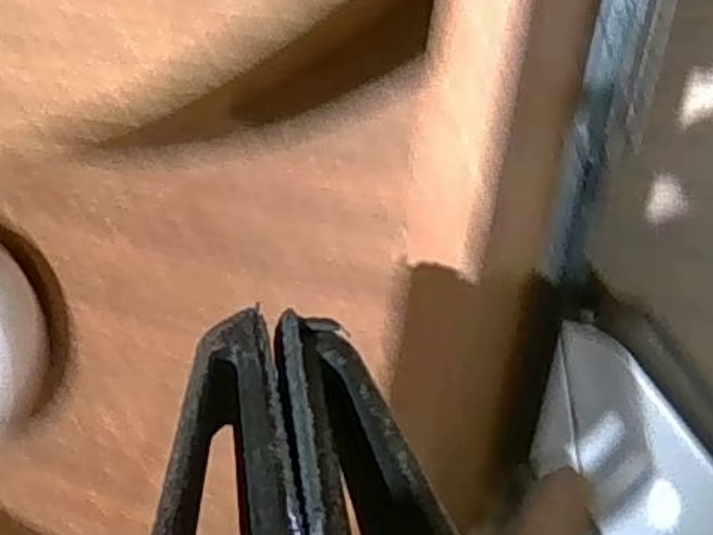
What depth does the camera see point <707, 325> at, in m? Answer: 0.747 metres or so.
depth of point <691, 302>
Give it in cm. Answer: It's roughly 74.8 centimetres from the lens.
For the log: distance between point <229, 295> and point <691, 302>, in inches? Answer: roughly 21.2 inches
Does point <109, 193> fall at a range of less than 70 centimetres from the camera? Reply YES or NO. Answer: YES.
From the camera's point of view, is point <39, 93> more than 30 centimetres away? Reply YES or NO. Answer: NO.
